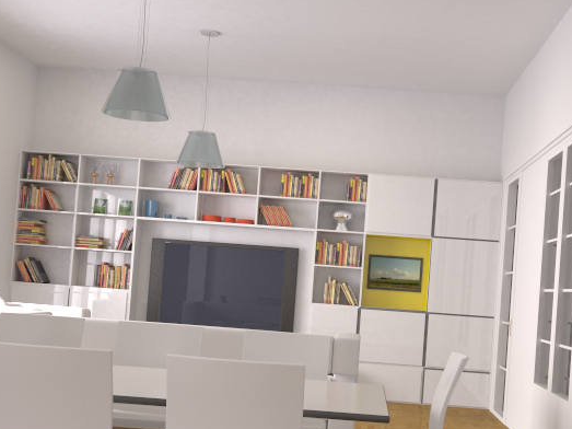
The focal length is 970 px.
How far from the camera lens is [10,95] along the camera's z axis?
34.8ft

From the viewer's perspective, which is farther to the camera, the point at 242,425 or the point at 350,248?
the point at 350,248

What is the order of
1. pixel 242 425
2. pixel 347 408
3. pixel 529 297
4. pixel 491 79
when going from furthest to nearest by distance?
pixel 491 79 → pixel 529 297 → pixel 347 408 → pixel 242 425

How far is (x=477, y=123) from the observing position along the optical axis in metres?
11.0

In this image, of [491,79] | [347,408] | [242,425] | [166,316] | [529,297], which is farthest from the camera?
[166,316]

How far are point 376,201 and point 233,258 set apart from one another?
5.69 feet

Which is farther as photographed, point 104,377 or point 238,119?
point 238,119

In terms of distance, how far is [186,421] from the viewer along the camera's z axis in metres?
3.32

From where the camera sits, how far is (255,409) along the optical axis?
3.28 metres

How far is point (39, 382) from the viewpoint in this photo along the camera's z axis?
131 inches

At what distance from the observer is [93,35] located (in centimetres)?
974

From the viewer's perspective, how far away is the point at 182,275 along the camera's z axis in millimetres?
10948

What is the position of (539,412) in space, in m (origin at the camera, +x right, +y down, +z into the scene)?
(1.99, 1.55, 7.47)

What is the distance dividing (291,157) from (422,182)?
156 centimetres

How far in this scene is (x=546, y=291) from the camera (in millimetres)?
7808

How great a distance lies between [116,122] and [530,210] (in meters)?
5.04

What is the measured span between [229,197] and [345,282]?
1.65 m

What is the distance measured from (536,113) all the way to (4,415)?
6.49 metres

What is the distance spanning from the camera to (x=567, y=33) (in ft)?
24.9

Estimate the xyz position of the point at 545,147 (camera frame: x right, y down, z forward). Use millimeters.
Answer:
(2146, -557, 7970)

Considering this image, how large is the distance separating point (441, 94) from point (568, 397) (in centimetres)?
509

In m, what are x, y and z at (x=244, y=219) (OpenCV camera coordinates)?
(-0.46, 0.06, 10.78)

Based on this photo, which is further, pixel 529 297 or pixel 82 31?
pixel 82 31
